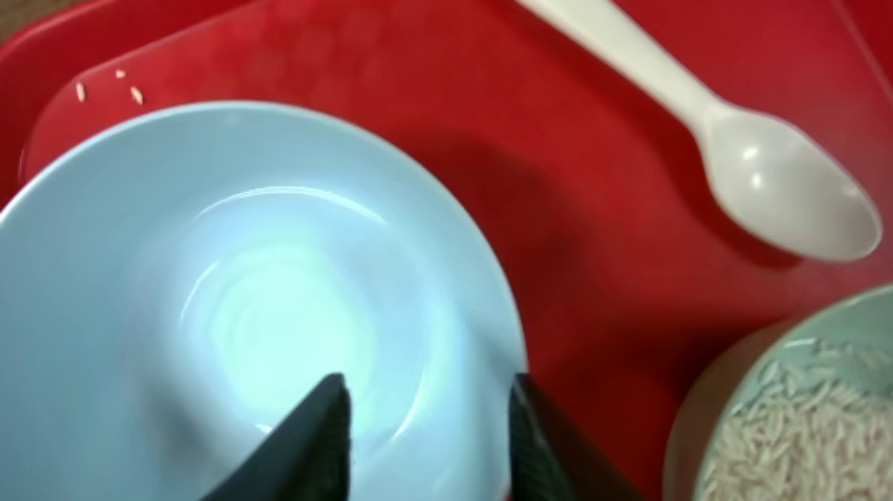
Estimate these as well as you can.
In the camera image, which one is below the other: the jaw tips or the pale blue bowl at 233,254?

In the camera image, the jaw tips are below the pale blue bowl at 233,254.

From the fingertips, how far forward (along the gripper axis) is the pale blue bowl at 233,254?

In the pointing direction, the distance still to close between the jaws and the pale blue bowl at 233,254 is 0.052m.

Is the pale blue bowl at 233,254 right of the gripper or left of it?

Compared with the jaws, the pale blue bowl at 233,254 is off to the left.

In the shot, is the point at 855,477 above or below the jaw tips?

The point at 855,477 appears below the jaw tips in the shot.

